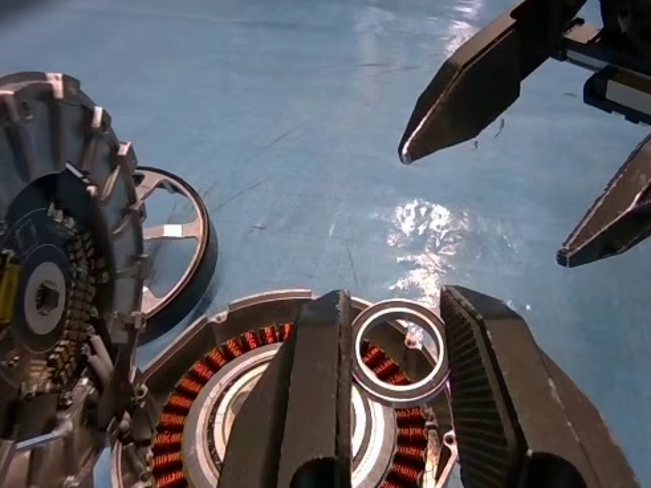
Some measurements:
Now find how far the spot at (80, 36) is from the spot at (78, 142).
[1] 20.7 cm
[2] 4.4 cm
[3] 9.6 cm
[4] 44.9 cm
4
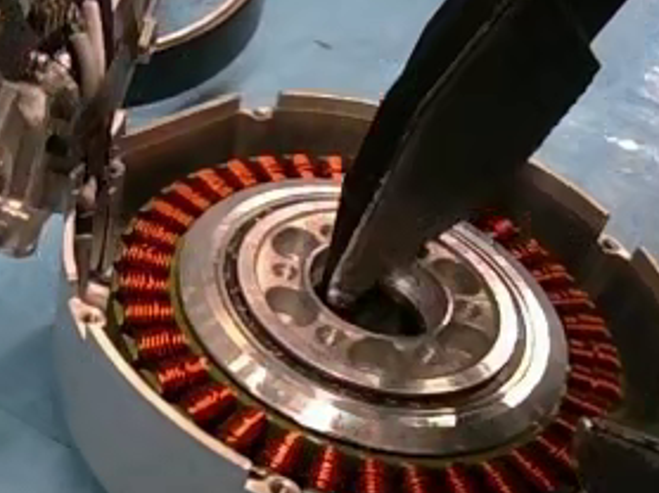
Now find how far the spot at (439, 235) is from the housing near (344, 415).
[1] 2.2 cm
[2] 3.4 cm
2
